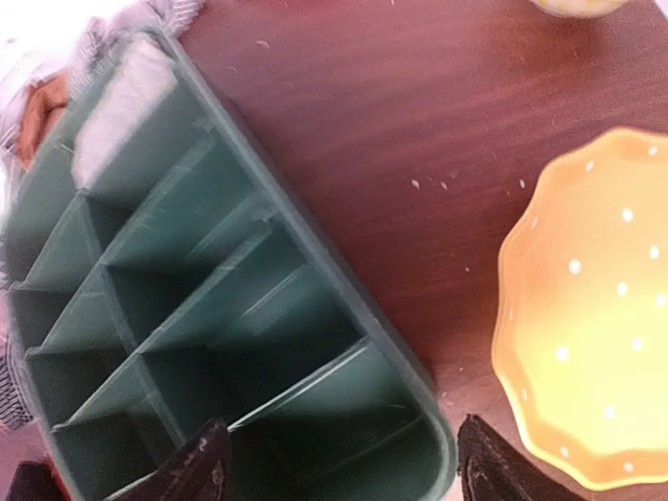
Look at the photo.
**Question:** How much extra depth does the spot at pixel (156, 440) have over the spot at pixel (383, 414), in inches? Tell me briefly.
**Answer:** Close to 1.7 inches.

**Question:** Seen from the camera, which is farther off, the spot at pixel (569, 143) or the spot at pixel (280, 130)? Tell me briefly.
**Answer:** The spot at pixel (280, 130) lies farther out.

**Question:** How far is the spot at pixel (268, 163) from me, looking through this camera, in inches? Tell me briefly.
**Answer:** The camera is 9.0 inches from the spot at pixel (268, 163).

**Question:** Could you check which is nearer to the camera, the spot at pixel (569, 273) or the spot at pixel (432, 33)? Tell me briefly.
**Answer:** The spot at pixel (569, 273), it seems.

